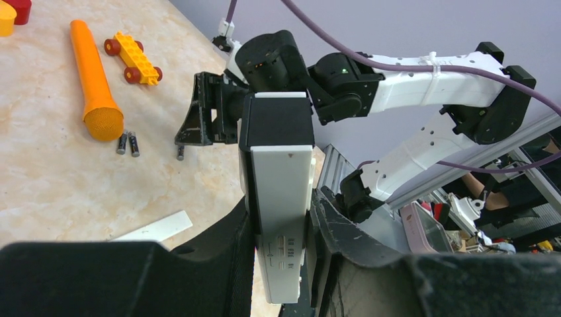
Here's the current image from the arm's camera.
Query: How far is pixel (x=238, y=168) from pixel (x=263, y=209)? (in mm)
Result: 471 millimetres
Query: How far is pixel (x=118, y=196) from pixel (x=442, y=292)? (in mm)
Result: 424 millimetres
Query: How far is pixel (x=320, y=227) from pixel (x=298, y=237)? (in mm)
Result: 28 millimetres
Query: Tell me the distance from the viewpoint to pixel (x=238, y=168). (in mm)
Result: 569 millimetres
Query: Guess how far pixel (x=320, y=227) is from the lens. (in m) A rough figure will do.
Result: 0.09 metres
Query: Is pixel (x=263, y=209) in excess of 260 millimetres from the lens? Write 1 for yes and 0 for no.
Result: 0
